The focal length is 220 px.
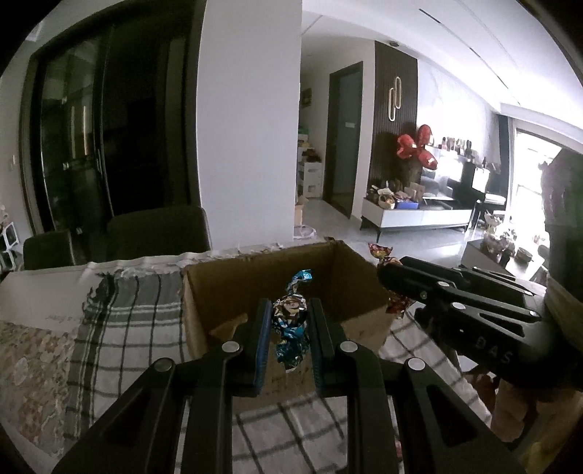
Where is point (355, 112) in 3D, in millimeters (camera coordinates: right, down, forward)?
(843, -1722, 2384)

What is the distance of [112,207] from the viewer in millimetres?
1187

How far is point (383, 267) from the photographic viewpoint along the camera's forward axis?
0.141m

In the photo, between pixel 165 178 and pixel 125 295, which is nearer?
pixel 125 295

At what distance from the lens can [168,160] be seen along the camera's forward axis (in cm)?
123.3

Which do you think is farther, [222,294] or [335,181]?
[335,181]

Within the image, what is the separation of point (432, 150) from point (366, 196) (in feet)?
3.949

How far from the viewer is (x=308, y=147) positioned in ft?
11.722

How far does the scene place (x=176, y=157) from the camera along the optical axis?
1193 mm

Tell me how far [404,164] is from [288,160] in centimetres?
173.0

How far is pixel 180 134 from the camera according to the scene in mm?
1108

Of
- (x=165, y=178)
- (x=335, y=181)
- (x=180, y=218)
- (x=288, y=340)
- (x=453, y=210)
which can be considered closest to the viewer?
(x=288, y=340)

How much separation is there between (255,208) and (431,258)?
74.45 inches

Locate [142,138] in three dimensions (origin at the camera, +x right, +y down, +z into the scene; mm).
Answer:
(-944, -707, 1089)

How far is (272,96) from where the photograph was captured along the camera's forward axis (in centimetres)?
106.9

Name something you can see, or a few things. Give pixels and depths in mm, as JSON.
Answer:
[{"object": "blue-wrapped candy", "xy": [290, 321], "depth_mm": 119}, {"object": "low white cabinet", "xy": [419, 219], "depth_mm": 2285}, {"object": "white pillar", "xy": [248, 128], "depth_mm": 1128}, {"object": "open cardboard box", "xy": [350, 270], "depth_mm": 326}, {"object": "checked tablecloth", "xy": [120, 328], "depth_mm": 324}]

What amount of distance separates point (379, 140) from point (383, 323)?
2.453 metres

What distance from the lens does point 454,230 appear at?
9.177ft
